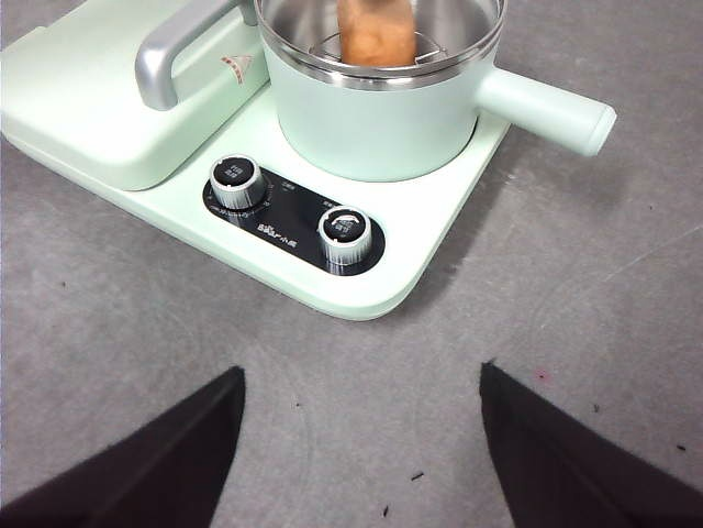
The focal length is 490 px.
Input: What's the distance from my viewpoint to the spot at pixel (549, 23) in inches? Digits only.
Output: 21.1
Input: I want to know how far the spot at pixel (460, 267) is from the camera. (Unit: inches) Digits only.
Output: 14.8
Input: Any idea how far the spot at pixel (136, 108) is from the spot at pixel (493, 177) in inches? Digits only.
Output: 11.1
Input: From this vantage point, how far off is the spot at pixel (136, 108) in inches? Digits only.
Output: 13.3
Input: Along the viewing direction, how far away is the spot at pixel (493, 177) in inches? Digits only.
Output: 16.7
